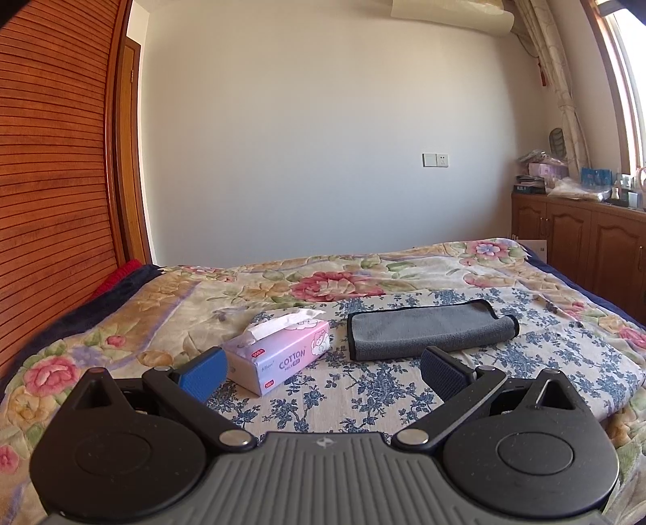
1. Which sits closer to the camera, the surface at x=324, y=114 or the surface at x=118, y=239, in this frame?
the surface at x=118, y=239
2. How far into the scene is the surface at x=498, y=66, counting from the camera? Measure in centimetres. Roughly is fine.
145 cm
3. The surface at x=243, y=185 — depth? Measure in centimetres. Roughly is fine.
174 cm
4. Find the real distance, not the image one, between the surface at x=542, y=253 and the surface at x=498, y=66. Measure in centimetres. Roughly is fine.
135 cm
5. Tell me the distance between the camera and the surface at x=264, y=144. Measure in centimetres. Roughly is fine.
166 cm
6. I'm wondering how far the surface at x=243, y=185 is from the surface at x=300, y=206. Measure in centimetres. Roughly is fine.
38 cm
